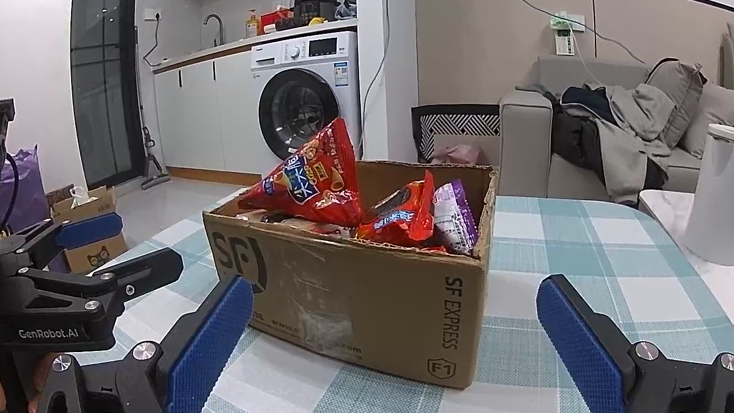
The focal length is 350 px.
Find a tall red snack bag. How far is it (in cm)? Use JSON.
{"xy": [317, 181], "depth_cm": 25.8}
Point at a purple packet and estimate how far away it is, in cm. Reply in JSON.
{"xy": [455, 215], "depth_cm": 25.4}
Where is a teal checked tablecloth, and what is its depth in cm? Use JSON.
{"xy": [576, 237], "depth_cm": 38.6}
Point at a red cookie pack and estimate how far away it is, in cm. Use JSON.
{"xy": [402, 215], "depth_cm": 22.9}
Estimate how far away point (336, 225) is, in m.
0.261
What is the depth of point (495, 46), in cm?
212.3
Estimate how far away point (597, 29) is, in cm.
183.1
